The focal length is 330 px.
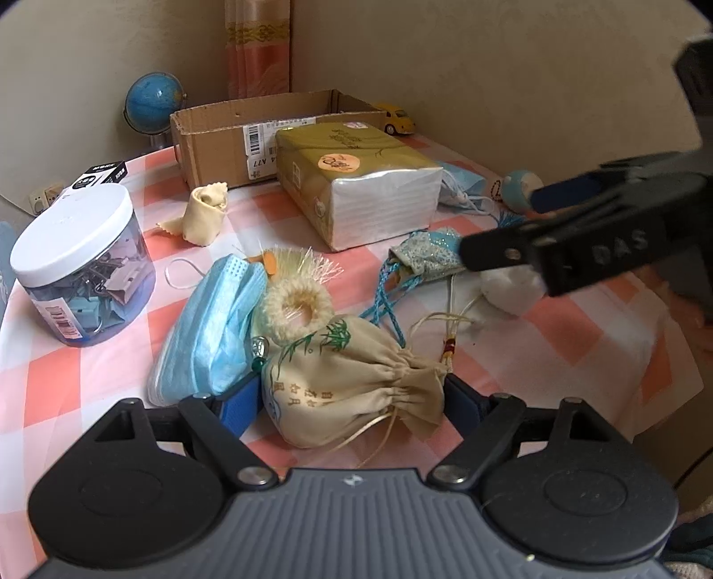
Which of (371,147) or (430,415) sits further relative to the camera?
(371,147)

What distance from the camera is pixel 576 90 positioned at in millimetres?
249

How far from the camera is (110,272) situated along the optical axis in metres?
0.162

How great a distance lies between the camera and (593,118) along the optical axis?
248mm

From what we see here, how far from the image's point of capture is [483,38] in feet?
1.027

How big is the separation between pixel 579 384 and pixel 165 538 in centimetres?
21.4

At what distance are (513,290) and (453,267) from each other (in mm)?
43

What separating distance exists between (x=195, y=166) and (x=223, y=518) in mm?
302

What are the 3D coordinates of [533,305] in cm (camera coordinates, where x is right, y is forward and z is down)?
(12.0, 19.9, 0.4)

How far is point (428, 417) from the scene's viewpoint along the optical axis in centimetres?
12.5

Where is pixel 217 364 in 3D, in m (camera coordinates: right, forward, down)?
(-0.062, 0.141, 0.030)

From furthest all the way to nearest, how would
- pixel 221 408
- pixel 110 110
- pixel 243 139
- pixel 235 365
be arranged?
pixel 110 110 → pixel 243 139 → pixel 235 365 → pixel 221 408

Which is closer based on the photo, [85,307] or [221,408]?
[221,408]

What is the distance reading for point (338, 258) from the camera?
0.240 m

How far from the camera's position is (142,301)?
0.195 m

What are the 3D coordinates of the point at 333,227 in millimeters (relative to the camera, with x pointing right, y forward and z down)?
(-13, 227, -50)

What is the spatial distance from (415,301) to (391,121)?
1.222 ft

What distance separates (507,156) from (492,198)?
0.098m

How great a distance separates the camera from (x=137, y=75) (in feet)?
2.565

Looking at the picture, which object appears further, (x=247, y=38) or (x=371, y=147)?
(x=247, y=38)

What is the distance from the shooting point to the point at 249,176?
0.306 m

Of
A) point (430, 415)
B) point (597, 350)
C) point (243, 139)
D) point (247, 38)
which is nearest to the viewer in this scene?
point (430, 415)

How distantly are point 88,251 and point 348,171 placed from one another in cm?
17.1
